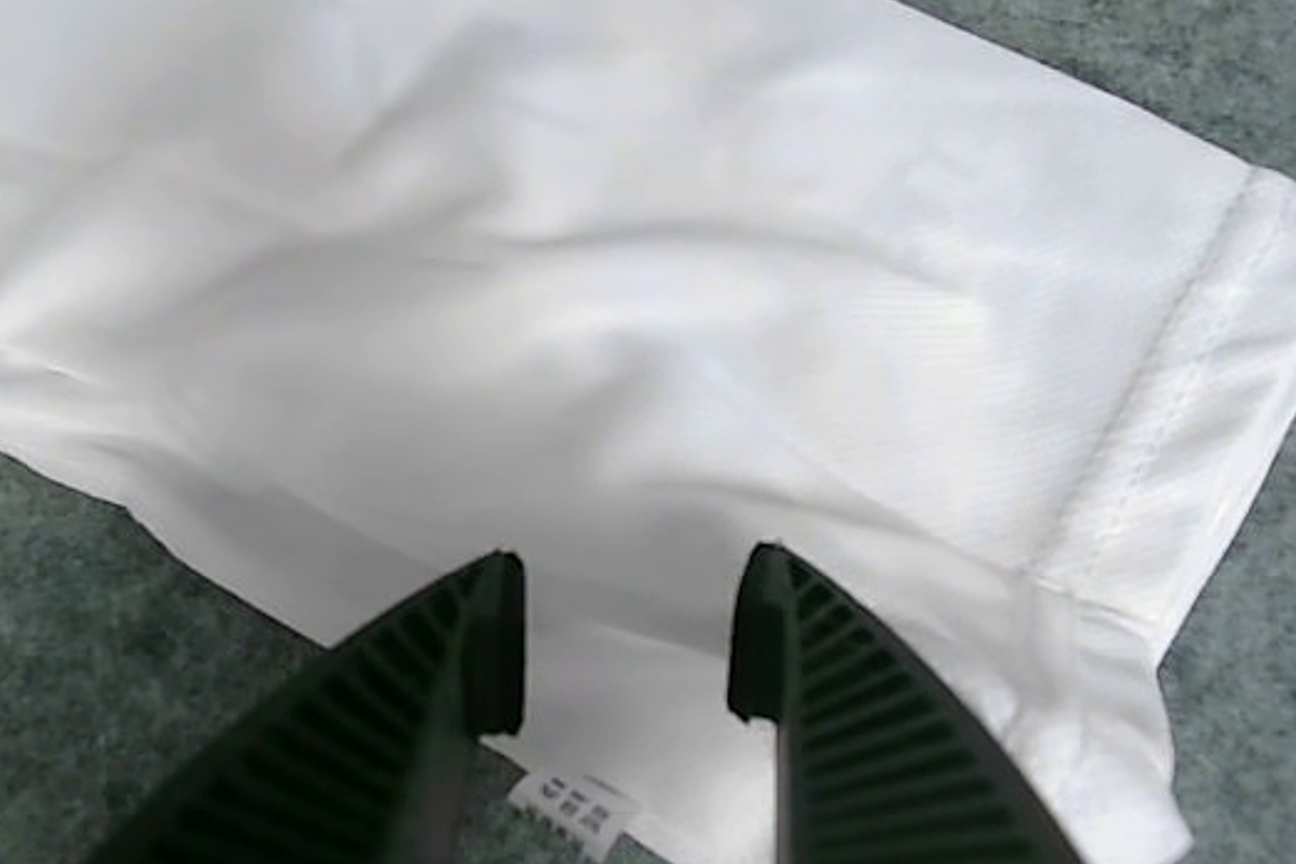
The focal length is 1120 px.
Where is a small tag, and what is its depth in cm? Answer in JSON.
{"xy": [574, 798], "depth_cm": 15.7}
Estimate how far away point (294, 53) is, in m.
0.195
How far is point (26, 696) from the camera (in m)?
0.165
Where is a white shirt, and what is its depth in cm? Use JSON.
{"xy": [597, 232], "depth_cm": 19.1}
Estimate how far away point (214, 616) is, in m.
0.171
